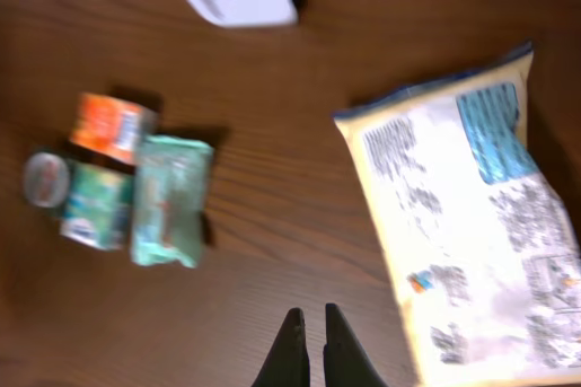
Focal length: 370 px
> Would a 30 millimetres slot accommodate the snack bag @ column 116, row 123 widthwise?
No
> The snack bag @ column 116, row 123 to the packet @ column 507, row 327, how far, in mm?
358 millimetres
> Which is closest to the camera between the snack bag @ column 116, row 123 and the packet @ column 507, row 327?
The packet
